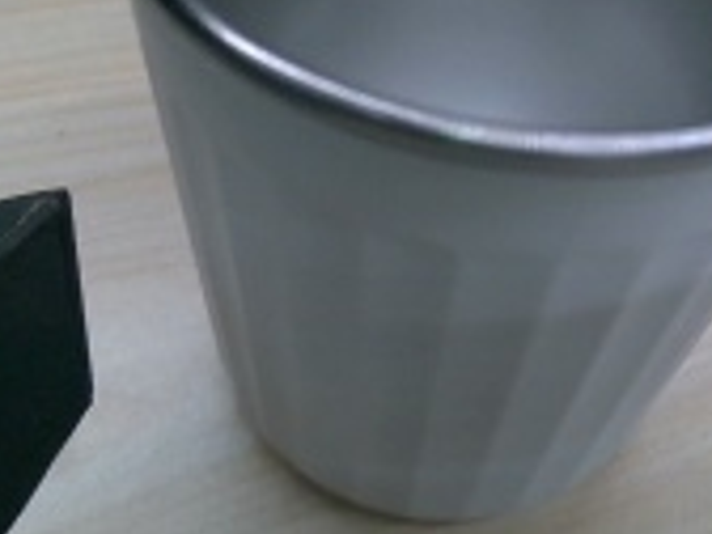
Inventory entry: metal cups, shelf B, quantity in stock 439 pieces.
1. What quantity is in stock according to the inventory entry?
439 pieces
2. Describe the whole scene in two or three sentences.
A silver-grey cup with a shiny rim and vertical facets stands upright on a light wooden surface. Part of a dark, angular object shows at the left edge. The picture is a bit blurry, and the cup is cut off at the top and right.
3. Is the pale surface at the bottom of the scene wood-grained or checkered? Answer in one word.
Wood-grained
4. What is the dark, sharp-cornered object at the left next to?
It is next to a silver-grey cup.
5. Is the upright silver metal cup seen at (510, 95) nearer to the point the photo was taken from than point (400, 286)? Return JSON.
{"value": false}
